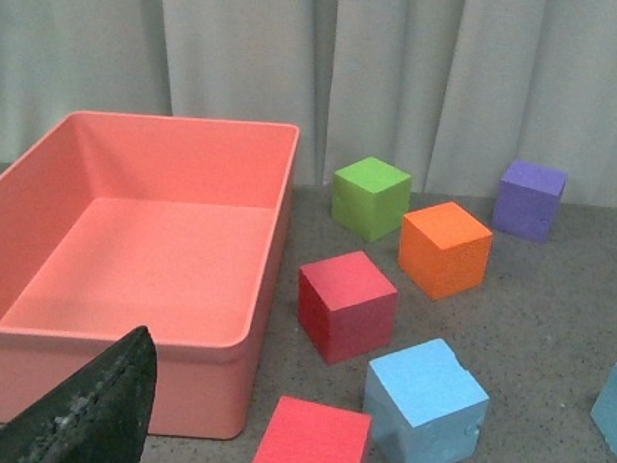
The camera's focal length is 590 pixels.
(1) Under 50cm from my fingertips to the red foam cube located at [346, 296]?
Solution: yes
(2) Relative to the gripper, where exactly is the block located at [309, 462]: left/right, above/below, ahead/behind (centimetres)?
Solution: left: 2.9, then down: 20.6, then forward: 14.6
